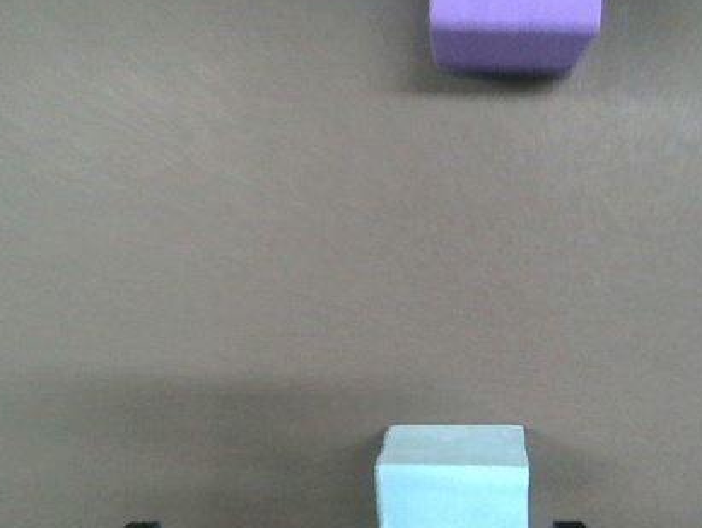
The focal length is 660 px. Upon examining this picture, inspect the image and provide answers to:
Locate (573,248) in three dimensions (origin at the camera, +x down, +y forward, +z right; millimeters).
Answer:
(-7, 301, 102)

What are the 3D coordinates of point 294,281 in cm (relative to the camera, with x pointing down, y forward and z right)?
(0.9, 32.2, -2.7)

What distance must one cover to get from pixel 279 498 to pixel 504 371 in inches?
5.07

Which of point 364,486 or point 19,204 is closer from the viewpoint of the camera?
point 364,486

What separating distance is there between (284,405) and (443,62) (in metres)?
0.177

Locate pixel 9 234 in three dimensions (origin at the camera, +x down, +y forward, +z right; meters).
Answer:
(-0.014, 0.345, -0.173)

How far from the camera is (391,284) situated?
12.39 inches

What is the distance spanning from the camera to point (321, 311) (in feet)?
1.051

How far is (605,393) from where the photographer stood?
300mm

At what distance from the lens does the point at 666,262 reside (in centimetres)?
29.5

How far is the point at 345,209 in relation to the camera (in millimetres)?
317

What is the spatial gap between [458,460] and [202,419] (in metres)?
0.140

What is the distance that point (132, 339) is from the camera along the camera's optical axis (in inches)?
13.23

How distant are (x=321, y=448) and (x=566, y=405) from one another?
0.393ft

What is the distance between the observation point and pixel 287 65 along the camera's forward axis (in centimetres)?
32.0

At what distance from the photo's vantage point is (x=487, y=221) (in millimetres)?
307

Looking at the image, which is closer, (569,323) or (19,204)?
(569,323)

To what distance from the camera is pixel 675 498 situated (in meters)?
0.296

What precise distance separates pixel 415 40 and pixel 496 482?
199mm

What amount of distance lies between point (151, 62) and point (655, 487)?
315 mm
